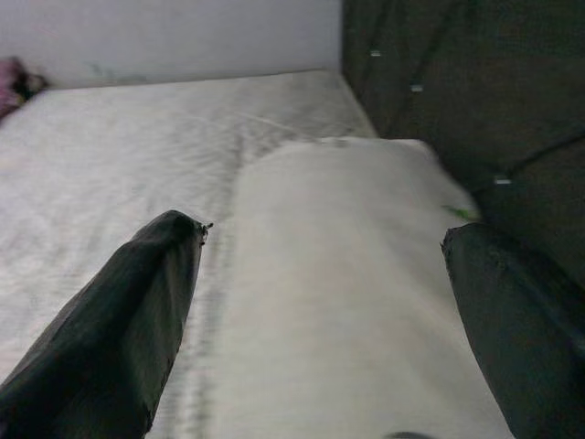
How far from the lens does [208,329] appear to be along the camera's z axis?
499mm

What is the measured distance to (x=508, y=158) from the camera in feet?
1.33

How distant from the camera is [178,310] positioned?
8.4cm

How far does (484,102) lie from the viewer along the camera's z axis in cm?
43.8

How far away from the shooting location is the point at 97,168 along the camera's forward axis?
2.752 ft

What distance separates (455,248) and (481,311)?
0.061 ft

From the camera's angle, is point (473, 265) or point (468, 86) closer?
point (473, 265)

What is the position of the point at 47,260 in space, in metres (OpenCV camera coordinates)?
(-0.409, 0.072, 0.617)

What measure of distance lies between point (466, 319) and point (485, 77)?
0.43 m

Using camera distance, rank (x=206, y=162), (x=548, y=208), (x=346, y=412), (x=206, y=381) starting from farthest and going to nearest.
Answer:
(x=206, y=162)
(x=206, y=381)
(x=548, y=208)
(x=346, y=412)

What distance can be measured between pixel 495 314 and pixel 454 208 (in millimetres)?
375

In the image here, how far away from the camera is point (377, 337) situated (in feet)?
1.02

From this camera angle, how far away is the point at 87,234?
0.66 meters

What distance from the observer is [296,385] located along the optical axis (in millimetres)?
283

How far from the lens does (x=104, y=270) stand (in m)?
0.07

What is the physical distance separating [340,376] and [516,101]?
323 mm

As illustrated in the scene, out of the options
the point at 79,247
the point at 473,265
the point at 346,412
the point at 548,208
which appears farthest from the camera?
the point at 79,247

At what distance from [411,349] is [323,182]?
23.4 cm

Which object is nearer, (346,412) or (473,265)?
(473,265)

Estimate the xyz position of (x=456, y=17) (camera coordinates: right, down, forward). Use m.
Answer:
(0.210, -0.258, 0.481)

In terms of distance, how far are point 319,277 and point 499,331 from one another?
10.69 inches

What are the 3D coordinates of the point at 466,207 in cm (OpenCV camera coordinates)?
(20.2, -1.2, 43.7)

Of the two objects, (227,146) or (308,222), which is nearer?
(308,222)
